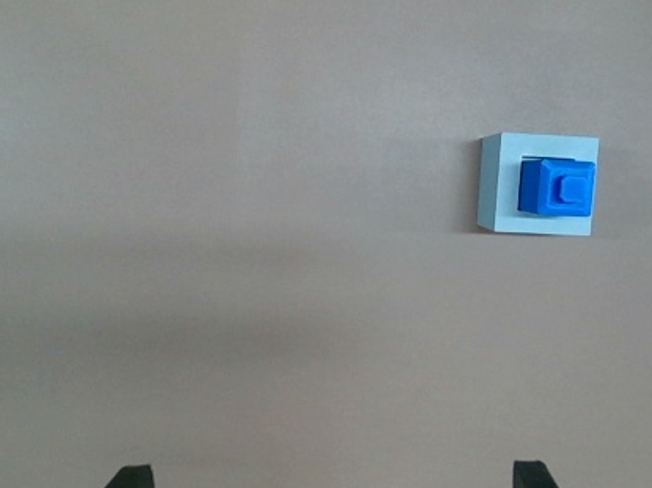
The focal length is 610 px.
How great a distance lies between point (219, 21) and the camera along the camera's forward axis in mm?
612

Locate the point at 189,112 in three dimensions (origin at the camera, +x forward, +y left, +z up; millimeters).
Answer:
(623, 136, 133)

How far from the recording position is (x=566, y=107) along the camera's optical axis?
0.608 m

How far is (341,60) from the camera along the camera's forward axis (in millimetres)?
612

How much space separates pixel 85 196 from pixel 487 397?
0.471m

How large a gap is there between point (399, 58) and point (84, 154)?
0.333 m

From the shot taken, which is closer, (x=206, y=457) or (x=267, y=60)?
(x=267, y=60)

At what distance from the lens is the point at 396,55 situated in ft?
2.000

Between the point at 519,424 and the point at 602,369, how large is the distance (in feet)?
0.359

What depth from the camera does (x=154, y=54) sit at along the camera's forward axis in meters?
0.618

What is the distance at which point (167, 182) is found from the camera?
0.631 metres

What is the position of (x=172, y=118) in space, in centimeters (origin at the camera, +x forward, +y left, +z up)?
(62.4, 15.3, 12.6)

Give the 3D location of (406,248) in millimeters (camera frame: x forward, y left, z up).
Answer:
(630, -85, -5)

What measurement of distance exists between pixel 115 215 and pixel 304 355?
24.1 centimetres

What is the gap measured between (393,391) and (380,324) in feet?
0.249

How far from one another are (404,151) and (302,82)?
0.124 meters

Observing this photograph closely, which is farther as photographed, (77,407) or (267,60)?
(77,407)

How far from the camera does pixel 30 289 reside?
648 millimetres

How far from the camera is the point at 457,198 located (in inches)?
24.50

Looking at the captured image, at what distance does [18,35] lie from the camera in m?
0.622
